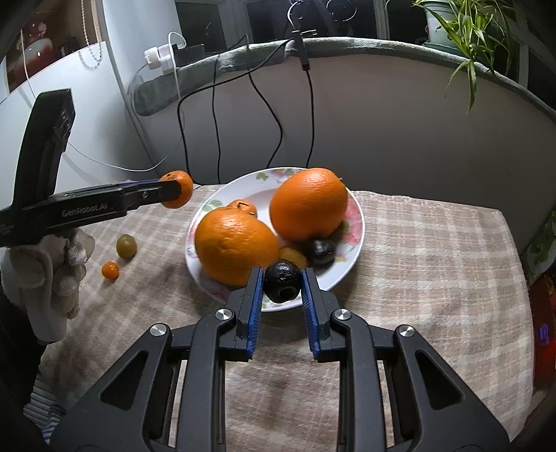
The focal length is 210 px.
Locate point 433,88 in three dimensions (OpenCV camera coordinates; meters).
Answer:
(0.239, -0.204, 0.221)

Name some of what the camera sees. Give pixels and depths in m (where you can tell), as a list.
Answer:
- smaller mandarin [243, 207]
- yellowish fruit [294, 257]
- worktop [434, 264]: 0.172 m
- small dark wrinkled fruit [282, 282]: 0.111 m
- greenish fruit [126, 246]: 0.232 m

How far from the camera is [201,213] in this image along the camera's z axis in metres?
0.233

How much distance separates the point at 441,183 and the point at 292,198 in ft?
1.135

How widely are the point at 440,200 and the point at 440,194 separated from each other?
17 millimetres

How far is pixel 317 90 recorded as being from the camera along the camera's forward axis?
300 mm

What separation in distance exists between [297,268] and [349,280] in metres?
0.088

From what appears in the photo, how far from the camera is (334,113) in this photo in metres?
0.320

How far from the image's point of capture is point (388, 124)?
299 mm

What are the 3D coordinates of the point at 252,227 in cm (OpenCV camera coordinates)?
(-2.0, 0.6, 15.5)

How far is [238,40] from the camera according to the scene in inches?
30.84

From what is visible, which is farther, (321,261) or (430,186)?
(430,186)

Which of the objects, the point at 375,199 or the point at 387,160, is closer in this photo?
the point at 375,199

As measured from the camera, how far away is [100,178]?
0.397 m

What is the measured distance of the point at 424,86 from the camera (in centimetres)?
22.6

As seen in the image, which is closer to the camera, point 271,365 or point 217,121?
point 271,365

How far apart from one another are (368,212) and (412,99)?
0.690ft

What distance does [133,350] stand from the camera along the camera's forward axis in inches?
1.97
